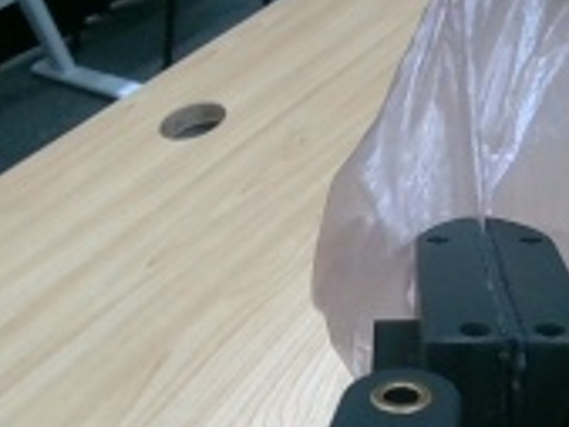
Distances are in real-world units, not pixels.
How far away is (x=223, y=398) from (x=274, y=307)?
5.9 centimetres

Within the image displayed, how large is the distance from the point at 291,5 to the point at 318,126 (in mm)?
217

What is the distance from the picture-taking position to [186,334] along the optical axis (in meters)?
0.388

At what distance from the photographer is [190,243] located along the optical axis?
0.448m

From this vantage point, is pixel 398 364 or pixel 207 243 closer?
pixel 398 364

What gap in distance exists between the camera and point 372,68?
565mm

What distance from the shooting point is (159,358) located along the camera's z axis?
1.246 feet

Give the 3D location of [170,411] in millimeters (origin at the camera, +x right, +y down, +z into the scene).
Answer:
(-52, 93, 350)

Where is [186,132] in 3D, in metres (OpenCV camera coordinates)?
(-0.067, -0.057, 0.551)

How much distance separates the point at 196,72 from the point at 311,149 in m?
0.169

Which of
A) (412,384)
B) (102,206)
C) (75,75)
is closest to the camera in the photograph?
(412,384)

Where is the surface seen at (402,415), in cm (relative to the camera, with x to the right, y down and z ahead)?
(1.2, 2.0, 7.1)

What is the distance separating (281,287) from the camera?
1.307ft

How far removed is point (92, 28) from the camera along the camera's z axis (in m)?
2.481

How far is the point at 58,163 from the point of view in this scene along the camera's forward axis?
56.1 centimetres

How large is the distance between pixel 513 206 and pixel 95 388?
27.8 centimetres

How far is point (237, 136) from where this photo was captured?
532 millimetres

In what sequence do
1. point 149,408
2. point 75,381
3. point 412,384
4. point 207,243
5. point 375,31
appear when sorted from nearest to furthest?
point 412,384 → point 149,408 → point 75,381 → point 207,243 → point 375,31

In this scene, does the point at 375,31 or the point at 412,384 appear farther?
the point at 375,31

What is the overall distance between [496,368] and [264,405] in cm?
26.8

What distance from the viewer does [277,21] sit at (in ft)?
2.196

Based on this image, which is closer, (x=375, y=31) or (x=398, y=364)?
(x=398, y=364)

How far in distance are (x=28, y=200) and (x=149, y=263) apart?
0.432 ft
